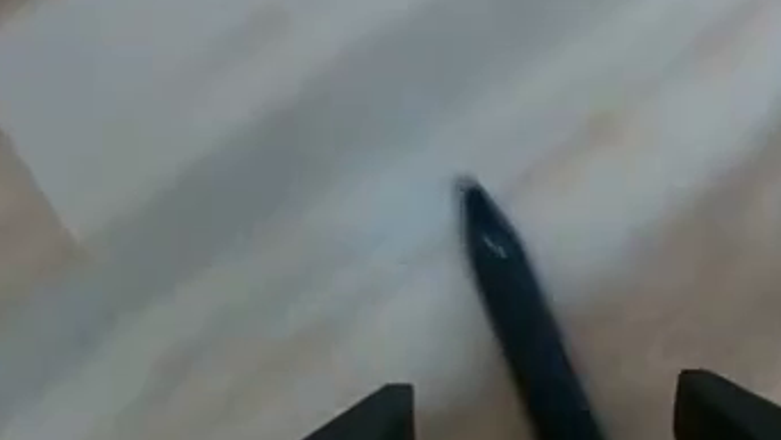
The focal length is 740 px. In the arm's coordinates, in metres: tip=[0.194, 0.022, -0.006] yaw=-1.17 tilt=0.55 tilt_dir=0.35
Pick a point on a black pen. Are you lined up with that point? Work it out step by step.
Black pen: at (563, 432)
Going straight down, the gripper lands at: (545, 410)
Offset right in the image ≈ 0.003 m
Offset up in the image ≈ -0.003 m
Image right, in the arm's axes = (cos(yaw), sin(yaw)) = (cos(-1.17), sin(-1.17)) = (0.390, -0.921)
Image up, in the arm's axes = (-sin(yaw), cos(yaw)) = (0.921, 0.390)
Move = offset right * image right + offset up * image up = 0.003 * (0.390, -0.921) + (-0.003) * (0.921, 0.390) = (-0.002, -0.004) m
Goal = tip + move = (0.194, 0.022) + (-0.002, -0.004) = (0.192, 0.018) m
Distance to move = sqrt((-0.002)^2 + (-0.004)^2) = 0.004 m
Lined up (within 0.02 m)? 0.004 < 0.02, so yes
